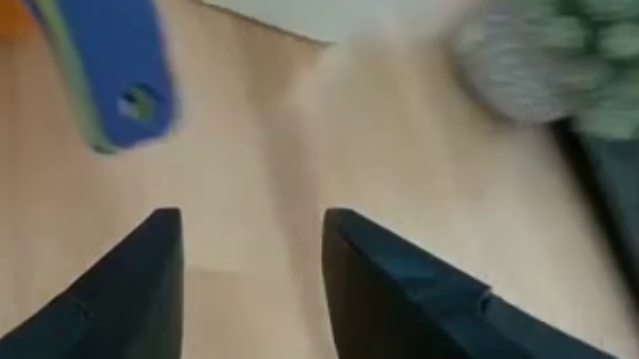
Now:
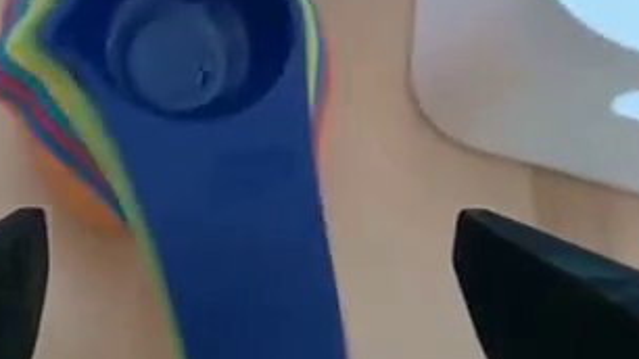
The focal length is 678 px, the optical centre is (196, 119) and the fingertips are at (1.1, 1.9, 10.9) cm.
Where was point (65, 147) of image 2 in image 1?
out of view
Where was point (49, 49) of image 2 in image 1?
out of view
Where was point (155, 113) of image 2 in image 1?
out of view
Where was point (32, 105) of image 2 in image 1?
out of view
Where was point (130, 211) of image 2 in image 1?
out of view
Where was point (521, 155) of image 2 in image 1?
[227, 5]
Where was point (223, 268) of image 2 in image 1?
out of view
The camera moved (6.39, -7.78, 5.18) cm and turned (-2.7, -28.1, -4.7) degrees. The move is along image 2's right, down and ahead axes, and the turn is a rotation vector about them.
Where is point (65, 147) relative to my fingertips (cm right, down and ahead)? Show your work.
Match in image 1: out of view, so can't triangulate
Depth ≈ 15.2 cm
Right of the camera = (x − centre x) × depth ÷ focal length = (65 − 196) × 15.2 ÷ 678 = -2.9 cm
Down from the camera = (y − centre y) × depth ÷ focal length = (147 − 119) × 15.2 ÷ 678 = 0.6 cm
From the fingertips = (right, down, depth) − fingertips = (-2.9, 0.6, 15.2) − (1.1, 1.9, 10.9) = (-4.0, -1.3, 4.3) cm
Between the fingers? no
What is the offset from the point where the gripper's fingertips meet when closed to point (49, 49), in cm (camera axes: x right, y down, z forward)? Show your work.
Match in image 1: out of view, so can't triangulate
Depth ≈ 15.0 cm
Right of the camera = (x − centre x) × depth ÷ focal length = (49 − 196) × 15.0 ÷ 678 = -3.3 cm
Down from the camera = (y − centre y) × depth ÷ focal length = (49 − 119) × 15.0 ÷ 678 = -1.5 cm
From the fingertips = (right, down, depth) − fingertips = (-3.3, -1.5, 15.0) − (1.1, 1.9, 10.9) = (-4.4, -3.4, 4.1) cm
Between the fingers? no
